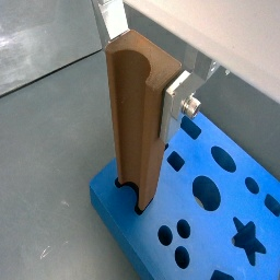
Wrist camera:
The straight-line distance between the board located at (213, 235) and the spot at (44, 171) is 269 millimetres.
The 3D distance between the spot at (26, 98) and the spot at (174, 171) comes to 321 millimetres.
From the spot at (125, 238) to the spot at (235, 164) it is 204 millimetres.
The depth of the spot at (267, 238) is 229 millimetres.
Of the spot at (26, 98) and the spot at (174, 171), the one sitting further away is the spot at (26, 98).
The camera's distance to the board located at (213, 235) comes out to 220 millimetres.
The spot at (44, 171) is at a depth of 284 millimetres.
